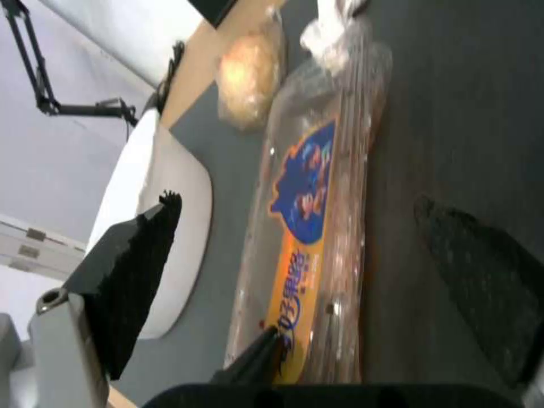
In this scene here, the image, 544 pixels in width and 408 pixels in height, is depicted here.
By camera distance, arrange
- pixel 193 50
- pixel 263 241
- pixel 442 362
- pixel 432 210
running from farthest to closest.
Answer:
pixel 193 50 > pixel 263 241 > pixel 442 362 > pixel 432 210

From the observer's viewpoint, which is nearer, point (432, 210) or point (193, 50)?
point (432, 210)

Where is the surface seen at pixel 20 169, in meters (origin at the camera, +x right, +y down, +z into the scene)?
(-0.777, -0.080, 0.844)

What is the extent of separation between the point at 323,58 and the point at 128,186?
0.332 m

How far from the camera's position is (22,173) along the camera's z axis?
84.6 centimetres

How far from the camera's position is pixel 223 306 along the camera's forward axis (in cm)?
28.4

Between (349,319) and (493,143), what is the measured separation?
0.355 feet

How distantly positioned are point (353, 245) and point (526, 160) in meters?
0.091

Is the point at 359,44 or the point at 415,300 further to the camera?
the point at 359,44

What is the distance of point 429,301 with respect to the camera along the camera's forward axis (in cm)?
15.0

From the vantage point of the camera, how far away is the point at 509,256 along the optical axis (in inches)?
3.09

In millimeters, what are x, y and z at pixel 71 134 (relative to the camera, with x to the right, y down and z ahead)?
(-681, -177, 926)

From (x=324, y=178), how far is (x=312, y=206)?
1.5cm

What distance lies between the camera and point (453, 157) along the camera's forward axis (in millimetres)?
163

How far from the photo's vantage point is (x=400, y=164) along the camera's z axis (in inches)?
7.34

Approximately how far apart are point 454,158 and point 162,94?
29.61 inches

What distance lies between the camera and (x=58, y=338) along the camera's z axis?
0.061 metres

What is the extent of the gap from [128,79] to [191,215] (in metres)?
0.761

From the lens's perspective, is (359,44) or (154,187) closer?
(359,44)

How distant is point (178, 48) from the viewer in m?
0.777

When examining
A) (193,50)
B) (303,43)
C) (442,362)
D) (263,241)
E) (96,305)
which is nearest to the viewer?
(96,305)

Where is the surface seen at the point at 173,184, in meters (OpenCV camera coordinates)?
(-0.106, -0.016, 0.297)

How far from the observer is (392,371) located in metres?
0.154
